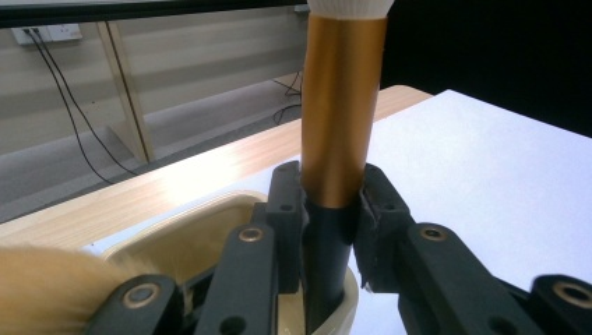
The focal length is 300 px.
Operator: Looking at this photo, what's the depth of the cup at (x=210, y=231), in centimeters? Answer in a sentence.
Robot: The distance between the lens and the cup at (x=210, y=231) is 14.6 centimeters.
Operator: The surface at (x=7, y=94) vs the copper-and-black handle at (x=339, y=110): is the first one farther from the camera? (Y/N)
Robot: Y
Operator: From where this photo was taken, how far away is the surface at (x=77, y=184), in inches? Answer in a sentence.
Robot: The surface at (x=77, y=184) is at a depth of 48.9 inches.
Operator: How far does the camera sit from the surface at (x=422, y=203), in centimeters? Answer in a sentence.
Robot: In this image, the depth of the surface at (x=422, y=203) is roughly 31.1 centimeters.
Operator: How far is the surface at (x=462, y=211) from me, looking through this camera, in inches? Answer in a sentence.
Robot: In this image, the depth of the surface at (x=462, y=211) is roughly 12.0 inches.
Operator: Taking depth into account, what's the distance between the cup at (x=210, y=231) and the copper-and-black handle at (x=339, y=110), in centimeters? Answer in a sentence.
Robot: Measured point to point, the cup at (x=210, y=231) and the copper-and-black handle at (x=339, y=110) are 9.9 centimeters apart.
